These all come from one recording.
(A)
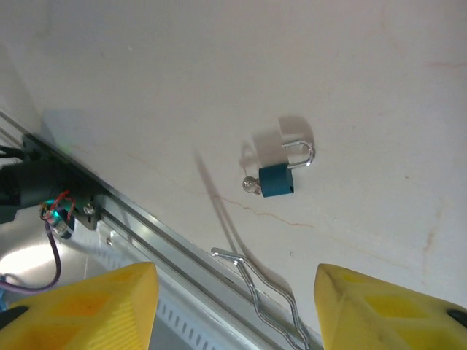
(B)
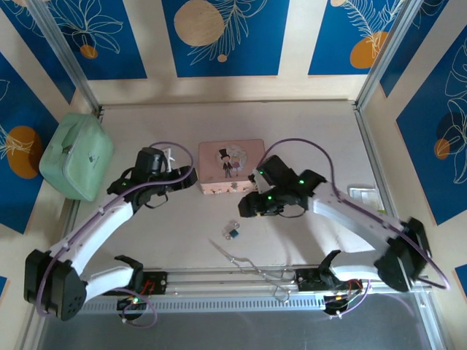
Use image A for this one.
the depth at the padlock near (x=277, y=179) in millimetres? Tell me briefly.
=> The depth is 224 millimeters.
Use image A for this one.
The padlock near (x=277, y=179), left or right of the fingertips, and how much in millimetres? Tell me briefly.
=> Should be 33 millimeters to the right.
